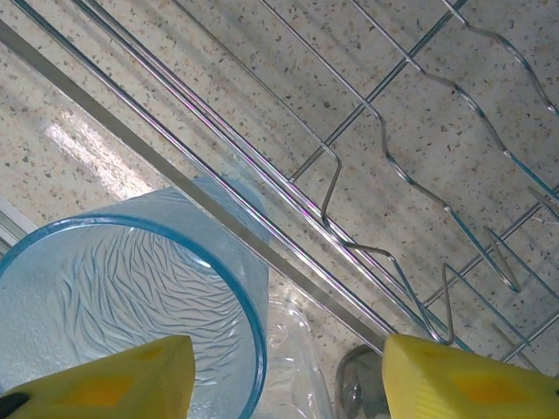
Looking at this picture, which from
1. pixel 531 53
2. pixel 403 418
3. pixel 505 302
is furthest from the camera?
pixel 505 302

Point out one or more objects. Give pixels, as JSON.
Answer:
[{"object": "blue cup", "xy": [121, 297]}]

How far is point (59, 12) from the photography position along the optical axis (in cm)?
21.5

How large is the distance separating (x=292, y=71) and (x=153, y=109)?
8.7 centimetres

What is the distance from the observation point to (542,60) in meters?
0.21

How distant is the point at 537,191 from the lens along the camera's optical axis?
22.6cm

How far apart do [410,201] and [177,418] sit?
19.0 cm

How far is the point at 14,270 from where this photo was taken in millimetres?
104

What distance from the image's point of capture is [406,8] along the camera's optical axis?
0.677 feet

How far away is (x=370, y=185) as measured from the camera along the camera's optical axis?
230mm

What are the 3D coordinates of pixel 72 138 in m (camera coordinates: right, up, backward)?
(-0.129, 0.044, -0.231)

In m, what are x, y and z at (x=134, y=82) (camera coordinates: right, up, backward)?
(-0.087, 0.076, -0.222)

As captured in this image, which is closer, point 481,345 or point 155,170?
point 155,170

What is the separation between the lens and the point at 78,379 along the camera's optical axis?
0.07 m

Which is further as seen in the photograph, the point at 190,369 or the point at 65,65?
the point at 65,65

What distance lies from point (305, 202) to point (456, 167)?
9.4 cm

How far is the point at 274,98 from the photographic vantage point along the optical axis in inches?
8.67

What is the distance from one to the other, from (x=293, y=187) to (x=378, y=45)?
9.5 cm
